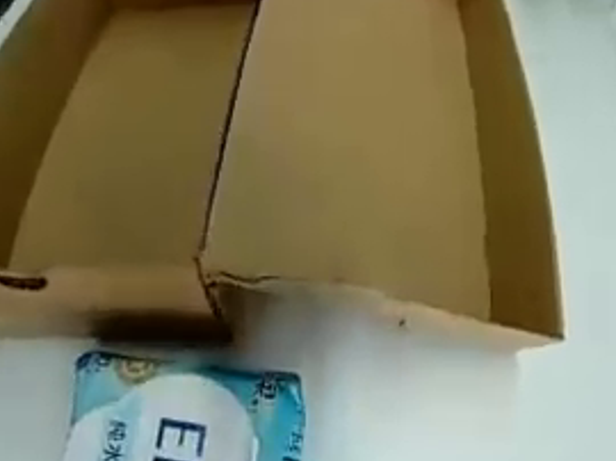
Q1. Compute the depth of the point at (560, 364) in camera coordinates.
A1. 23.2 centimeters

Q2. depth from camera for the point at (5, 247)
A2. 25.5 centimeters

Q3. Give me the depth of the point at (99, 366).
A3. 17.8 centimeters

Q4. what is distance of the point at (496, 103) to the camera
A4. 28.6 centimeters

